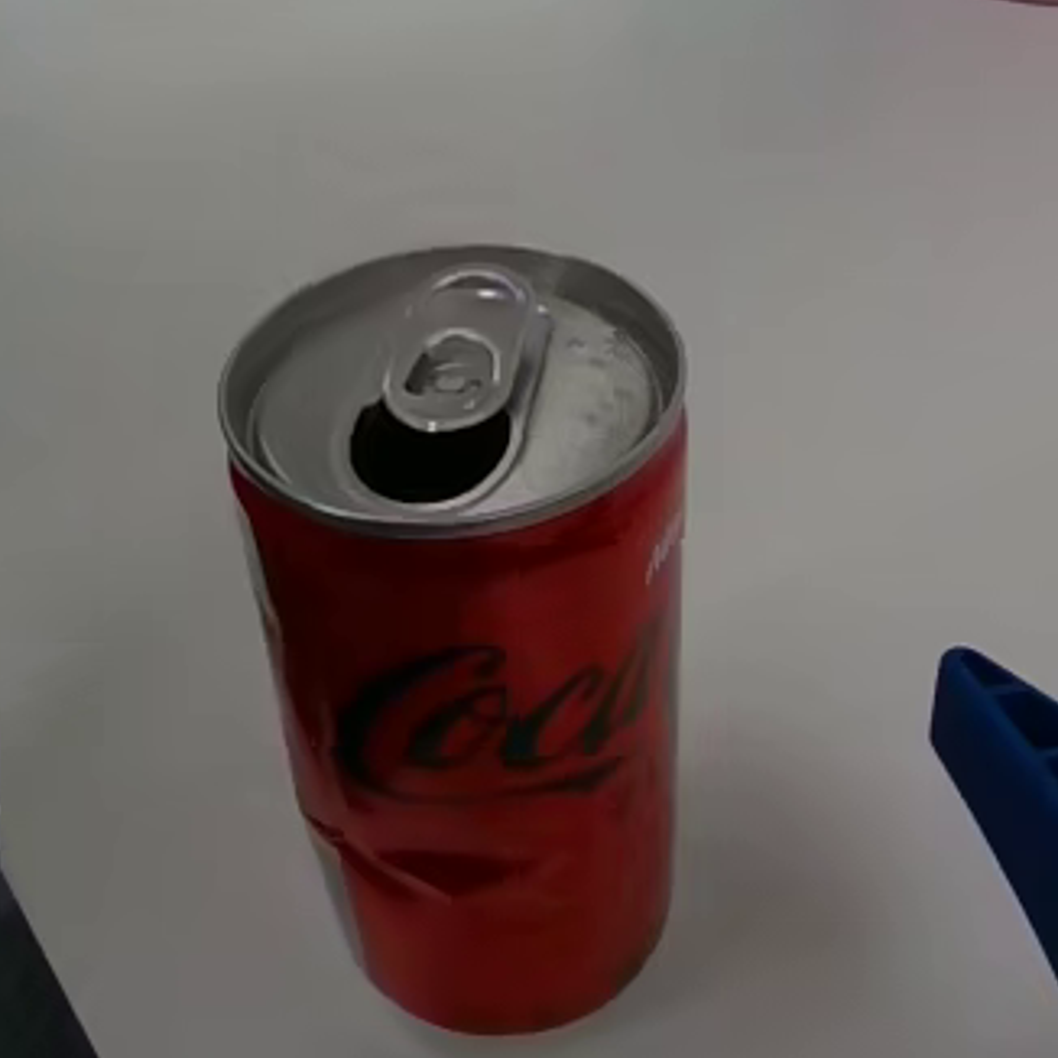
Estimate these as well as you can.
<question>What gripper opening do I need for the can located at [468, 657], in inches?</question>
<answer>2 inches</answer>
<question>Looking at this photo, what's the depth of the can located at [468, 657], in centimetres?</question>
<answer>13 centimetres</answer>
